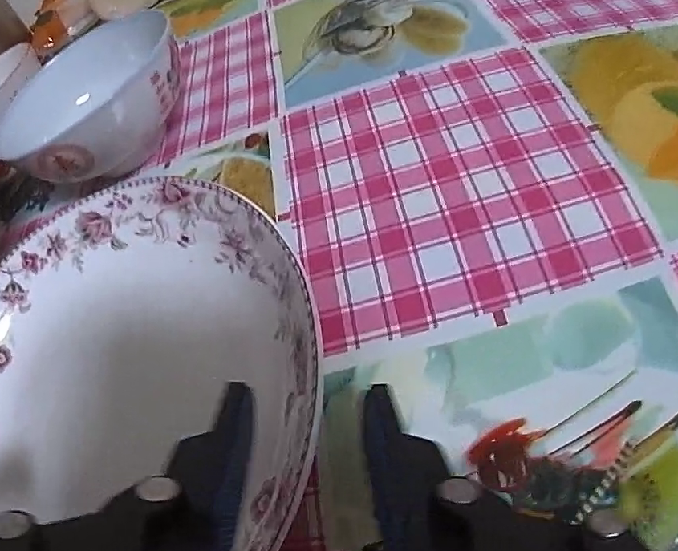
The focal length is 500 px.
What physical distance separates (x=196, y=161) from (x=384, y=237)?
10.6cm

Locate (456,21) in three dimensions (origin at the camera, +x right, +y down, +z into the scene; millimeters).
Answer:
(63, -131, 227)

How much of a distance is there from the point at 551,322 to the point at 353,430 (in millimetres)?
66

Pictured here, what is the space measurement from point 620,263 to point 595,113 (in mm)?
70

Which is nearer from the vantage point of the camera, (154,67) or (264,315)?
(264,315)

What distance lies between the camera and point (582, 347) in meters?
0.129

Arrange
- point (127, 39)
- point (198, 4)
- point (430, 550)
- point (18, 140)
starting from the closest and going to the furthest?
1. point (430, 550)
2. point (18, 140)
3. point (127, 39)
4. point (198, 4)

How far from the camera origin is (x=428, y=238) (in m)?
0.163

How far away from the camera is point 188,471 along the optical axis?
84mm

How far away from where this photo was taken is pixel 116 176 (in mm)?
238

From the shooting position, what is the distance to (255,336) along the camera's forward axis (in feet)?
0.500

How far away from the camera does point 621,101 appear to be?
17.1 cm

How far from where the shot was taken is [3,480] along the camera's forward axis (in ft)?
0.489

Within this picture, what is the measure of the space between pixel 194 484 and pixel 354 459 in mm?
60

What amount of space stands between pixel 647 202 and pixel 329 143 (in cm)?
12.8

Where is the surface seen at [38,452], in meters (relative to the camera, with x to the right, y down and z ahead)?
(-0.113, 0.069, 0.154)

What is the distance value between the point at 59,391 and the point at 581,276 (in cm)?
19.1

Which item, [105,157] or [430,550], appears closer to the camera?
[430,550]

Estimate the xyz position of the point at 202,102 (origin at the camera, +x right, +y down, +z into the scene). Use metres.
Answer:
(-0.074, -0.096, 0.253)

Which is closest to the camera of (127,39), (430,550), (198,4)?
(430,550)

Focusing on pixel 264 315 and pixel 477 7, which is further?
pixel 477 7

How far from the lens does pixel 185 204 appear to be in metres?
0.174

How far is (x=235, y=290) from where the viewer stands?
163 millimetres
